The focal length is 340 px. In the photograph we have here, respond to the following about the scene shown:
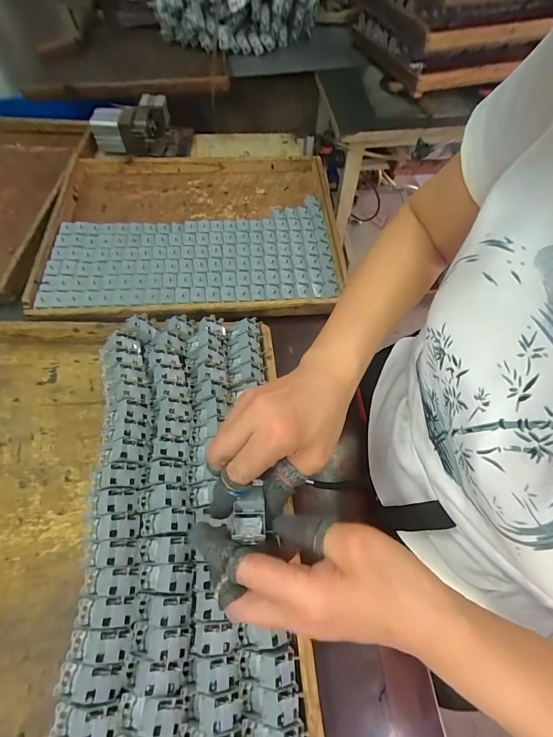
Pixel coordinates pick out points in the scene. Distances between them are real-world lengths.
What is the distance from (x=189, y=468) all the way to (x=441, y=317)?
0.996 feet

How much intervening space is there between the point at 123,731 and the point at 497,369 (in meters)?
0.399

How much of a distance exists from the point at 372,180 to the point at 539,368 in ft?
5.293

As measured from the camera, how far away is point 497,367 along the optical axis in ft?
0.671

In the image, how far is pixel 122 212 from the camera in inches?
25.84

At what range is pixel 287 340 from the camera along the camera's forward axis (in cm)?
53.0

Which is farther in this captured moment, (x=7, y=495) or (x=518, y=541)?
(x=7, y=495)

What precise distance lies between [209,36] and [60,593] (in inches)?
47.94

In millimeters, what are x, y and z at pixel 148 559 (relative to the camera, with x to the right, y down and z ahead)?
(-128, 190, 343)

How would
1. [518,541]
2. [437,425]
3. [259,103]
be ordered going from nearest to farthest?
1. [518,541]
2. [437,425]
3. [259,103]

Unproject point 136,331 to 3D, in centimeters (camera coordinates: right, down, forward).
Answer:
(-17.9, -4.7, 44.0)

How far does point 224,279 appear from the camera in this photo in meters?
0.558

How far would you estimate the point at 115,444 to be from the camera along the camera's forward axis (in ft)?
1.197

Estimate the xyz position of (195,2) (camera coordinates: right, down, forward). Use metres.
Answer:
(-0.192, -0.860, 0.808)

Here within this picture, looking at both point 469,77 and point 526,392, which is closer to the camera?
point 526,392

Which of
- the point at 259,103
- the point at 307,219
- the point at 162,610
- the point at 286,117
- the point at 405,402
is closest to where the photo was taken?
the point at 162,610

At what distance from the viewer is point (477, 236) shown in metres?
0.224

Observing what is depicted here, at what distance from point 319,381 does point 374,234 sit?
1160mm

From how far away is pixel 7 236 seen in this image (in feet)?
1.968

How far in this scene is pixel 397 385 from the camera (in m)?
0.402

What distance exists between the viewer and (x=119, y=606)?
30.6 centimetres

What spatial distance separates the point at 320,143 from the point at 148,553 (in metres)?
0.908

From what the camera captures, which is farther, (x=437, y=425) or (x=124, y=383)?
(x=124, y=383)
